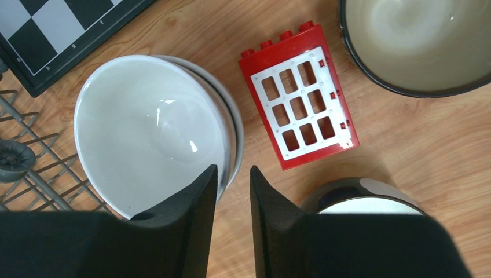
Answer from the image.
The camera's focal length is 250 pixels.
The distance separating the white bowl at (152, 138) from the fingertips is 9.1 centimeters.
